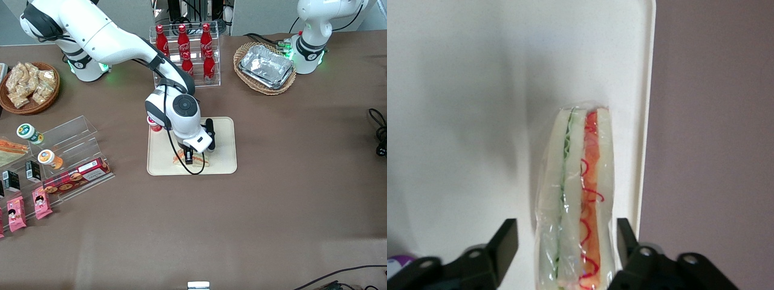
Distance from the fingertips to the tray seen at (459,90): 0.154 m.
